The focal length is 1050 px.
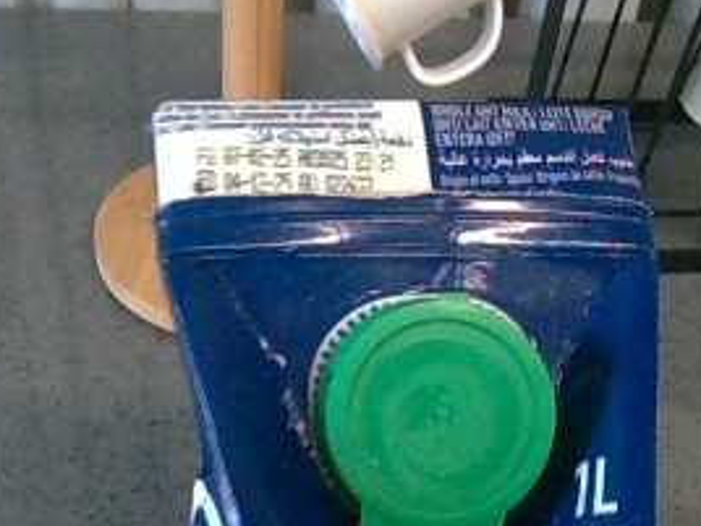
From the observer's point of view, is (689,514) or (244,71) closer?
(689,514)

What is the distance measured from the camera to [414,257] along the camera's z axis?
0.134 meters

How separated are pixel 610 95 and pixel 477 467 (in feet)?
1.621

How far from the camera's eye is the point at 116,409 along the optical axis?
374mm

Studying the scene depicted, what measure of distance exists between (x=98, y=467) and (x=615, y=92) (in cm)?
37.6

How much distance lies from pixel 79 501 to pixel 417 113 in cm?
23.2

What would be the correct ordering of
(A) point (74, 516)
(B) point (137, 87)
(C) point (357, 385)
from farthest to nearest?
(B) point (137, 87), (A) point (74, 516), (C) point (357, 385)

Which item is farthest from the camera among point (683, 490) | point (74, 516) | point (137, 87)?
point (137, 87)

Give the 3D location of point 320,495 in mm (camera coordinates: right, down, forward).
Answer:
(-4, 29, 126)

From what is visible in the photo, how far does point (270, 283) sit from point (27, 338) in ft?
0.954

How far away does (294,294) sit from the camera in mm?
132

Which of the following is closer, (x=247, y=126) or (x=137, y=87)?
(x=247, y=126)

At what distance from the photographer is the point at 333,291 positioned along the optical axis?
5.20 inches

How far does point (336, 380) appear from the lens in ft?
0.416

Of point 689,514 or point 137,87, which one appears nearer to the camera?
point 689,514

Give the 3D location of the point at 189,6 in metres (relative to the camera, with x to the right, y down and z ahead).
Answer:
(-0.095, -0.151, 0.633)

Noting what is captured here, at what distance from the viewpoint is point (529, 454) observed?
129 mm

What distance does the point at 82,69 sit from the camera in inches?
22.55

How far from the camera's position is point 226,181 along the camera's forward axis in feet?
0.451

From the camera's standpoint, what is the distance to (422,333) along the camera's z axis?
0.421 ft

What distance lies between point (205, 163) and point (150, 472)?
233 millimetres

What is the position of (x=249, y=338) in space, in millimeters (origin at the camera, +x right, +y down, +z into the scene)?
(-13, 10, 131)

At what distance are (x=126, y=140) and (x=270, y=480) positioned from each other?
41.7cm
